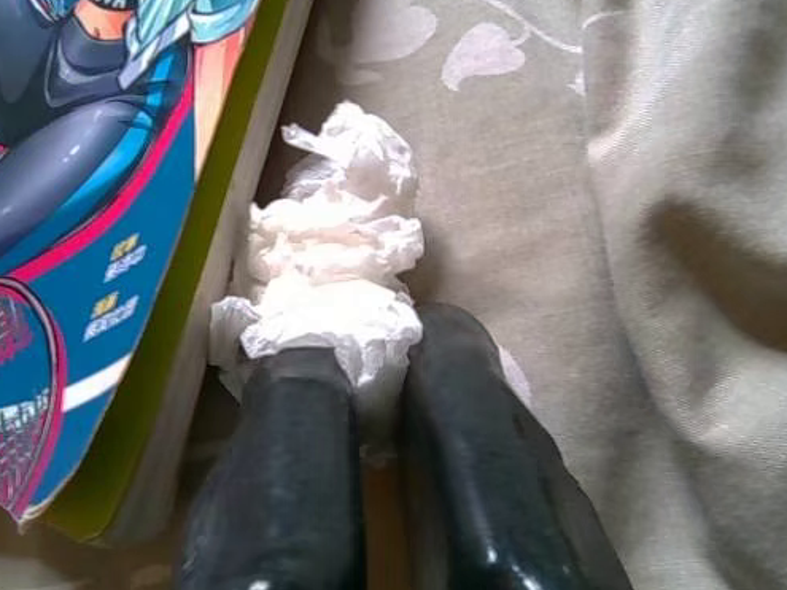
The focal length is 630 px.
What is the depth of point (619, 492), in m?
0.09
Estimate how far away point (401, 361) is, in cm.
9.3
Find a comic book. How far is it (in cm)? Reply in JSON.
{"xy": [43, 69], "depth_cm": 12.6}
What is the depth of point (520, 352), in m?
0.09
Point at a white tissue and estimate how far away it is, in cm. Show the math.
Pixel: (325, 252)
Opposite edges: (249, 232), (405, 291)
Apparent size = sqrt((405 - 249)^2 + (291 - 232)^2) = 167 px
Actual size: about 2.8 cm
Depth = focal length * actual size / apparent size = 630 * 2.8 / 167 = 10.6 cm
